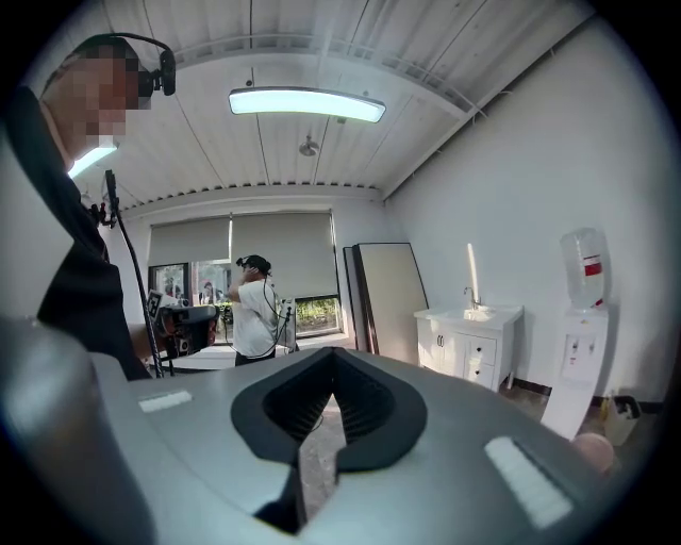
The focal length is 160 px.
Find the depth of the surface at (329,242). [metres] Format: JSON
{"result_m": 2.837}
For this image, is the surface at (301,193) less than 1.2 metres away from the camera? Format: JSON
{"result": false}
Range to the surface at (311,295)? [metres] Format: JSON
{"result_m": 2.659}
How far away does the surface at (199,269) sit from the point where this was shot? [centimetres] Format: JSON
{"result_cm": 226.7}
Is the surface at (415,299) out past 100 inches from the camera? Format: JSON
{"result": false}
